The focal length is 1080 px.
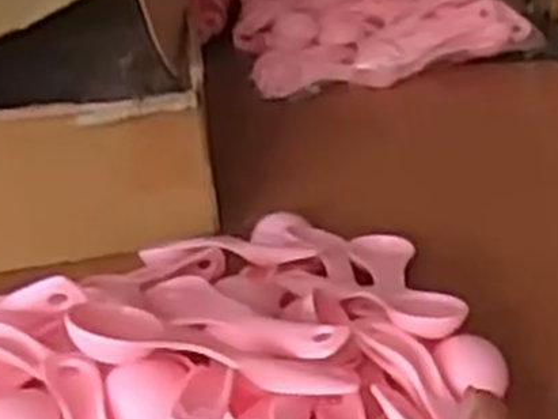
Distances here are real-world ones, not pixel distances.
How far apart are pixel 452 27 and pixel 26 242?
379 millimetres

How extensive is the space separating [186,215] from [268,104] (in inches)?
8.14

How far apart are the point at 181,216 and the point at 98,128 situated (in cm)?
7.2

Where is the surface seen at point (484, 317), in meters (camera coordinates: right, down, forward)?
(0.104, 0.055, 0.544)

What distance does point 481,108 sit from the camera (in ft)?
2.624

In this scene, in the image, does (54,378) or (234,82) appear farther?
(234,82)

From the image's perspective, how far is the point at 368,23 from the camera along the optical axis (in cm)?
88.0

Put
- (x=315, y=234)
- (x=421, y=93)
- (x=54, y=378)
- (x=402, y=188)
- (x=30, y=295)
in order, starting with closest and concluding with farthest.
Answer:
(x=54, y=378), (x=30, y=295), (x=315, y=234), (x=402, y=188), (x=421, y=93)

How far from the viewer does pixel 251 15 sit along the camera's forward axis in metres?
0.919

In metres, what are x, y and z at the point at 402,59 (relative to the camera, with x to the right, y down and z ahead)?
(0.096, -0.117, 0.846)

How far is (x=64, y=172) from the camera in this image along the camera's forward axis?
2.079ft

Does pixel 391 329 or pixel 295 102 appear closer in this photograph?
pixel 391 329

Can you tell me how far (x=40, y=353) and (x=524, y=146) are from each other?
0.411m

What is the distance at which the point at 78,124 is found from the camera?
0.616m

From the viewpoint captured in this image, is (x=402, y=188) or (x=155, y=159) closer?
(x=155, y=159)

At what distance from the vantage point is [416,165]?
2.465 ft

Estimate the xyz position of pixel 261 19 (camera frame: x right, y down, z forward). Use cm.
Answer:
(-1.3, -15.4, 90.9)

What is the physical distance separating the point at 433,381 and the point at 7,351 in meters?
0.174

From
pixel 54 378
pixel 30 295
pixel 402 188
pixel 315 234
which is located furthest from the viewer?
pixel 402 188

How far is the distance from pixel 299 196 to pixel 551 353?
10.26 inches

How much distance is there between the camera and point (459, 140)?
768 millimetres

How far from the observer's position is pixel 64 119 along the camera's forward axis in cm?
62.2

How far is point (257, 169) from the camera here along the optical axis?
0.768 m
